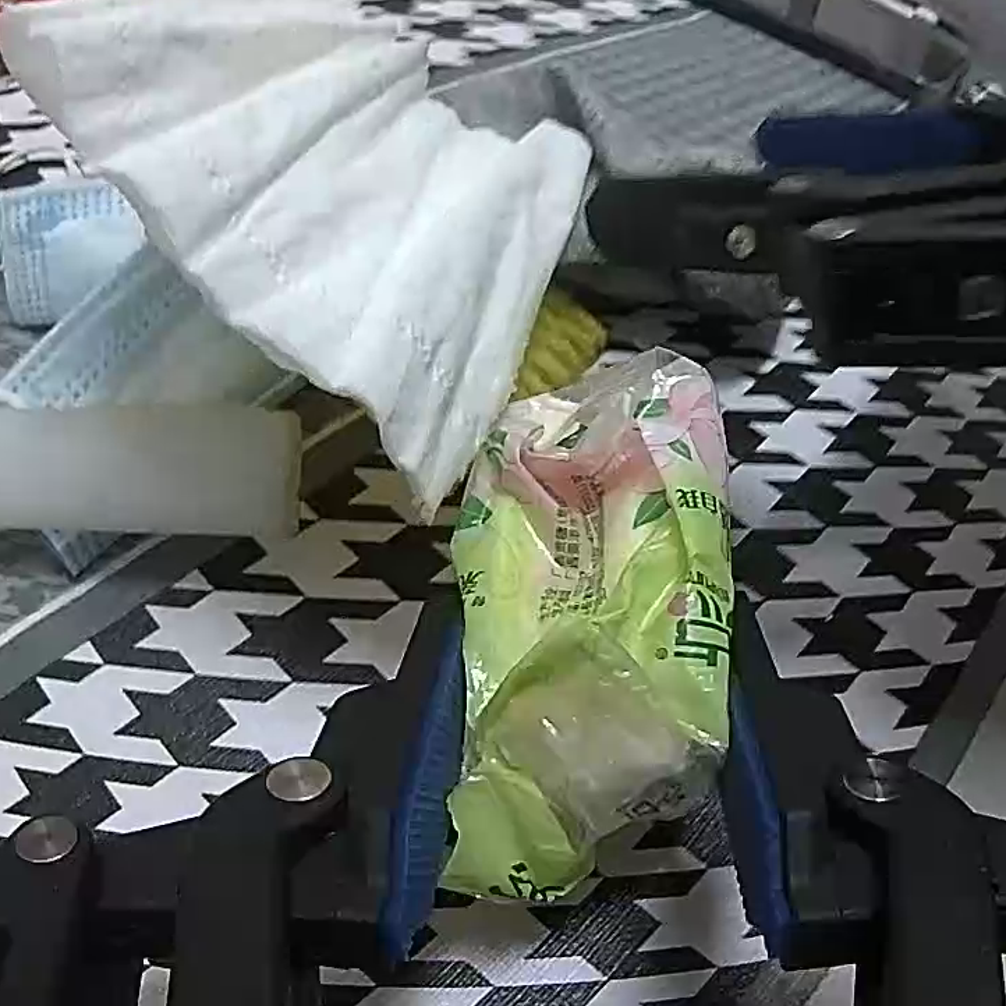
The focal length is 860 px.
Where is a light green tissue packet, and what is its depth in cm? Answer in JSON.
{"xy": [591, 623], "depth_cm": 10.2}
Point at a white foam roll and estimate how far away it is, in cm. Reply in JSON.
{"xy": [63, 466], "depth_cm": 12.9}
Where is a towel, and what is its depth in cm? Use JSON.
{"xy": [328, 205], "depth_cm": 12.5}
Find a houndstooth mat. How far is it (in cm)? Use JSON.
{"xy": [244, 638], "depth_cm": 13.5}
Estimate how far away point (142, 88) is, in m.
0.108
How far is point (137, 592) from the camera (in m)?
0.136
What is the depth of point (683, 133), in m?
0.286
